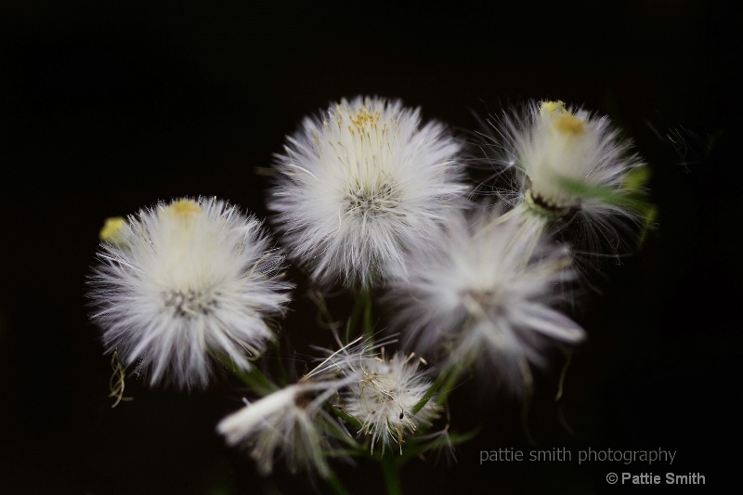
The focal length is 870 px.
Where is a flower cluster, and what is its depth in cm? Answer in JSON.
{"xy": [386, 250], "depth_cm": 9.6}
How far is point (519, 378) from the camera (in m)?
0.081
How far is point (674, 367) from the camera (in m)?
0.108
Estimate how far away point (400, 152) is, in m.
0.098
